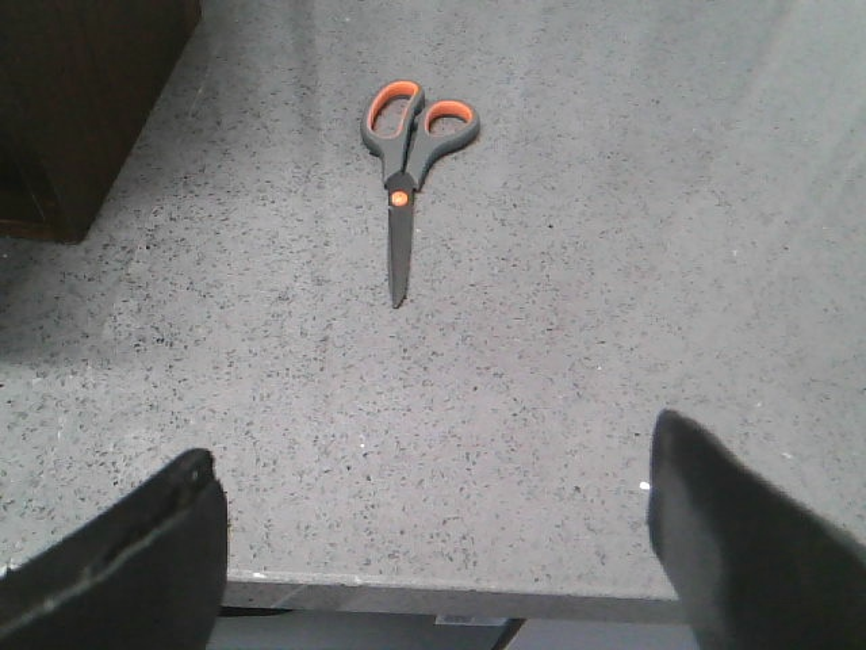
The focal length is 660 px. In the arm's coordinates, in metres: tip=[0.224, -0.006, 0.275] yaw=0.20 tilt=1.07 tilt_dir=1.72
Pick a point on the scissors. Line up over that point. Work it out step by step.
Scissors: pixel (407, 152)
Spot straight below the gripper: below the image
Error right in the image ≈ -0.005 m
Error up in the image ≈ 0.312 m
Image right, in the arm's axes = (cos(yaw), sin(yaw)) = (cos(0.20), sin(0.20)) = (0.980, 0.199)
Image up, in the arm's axes = (-sin(yaw), cos(yaw)) = (-0.199, 0.980)
Move = error right × image right + error up × image up = -0.005 × (0.980, 0.199) + 0.312 × (-0.199, 0.980) = (-0.067, 0.305) m
Target = tip + move = (0.224, -0.006) + (-0.067, 0.305) = (0.157, 0.299) m
Length of the move = √((-0.067)² + 0.305²) = 0.312 m
Already lined up (within 0.02 m)? 0.312 ≥ 0.02, so no
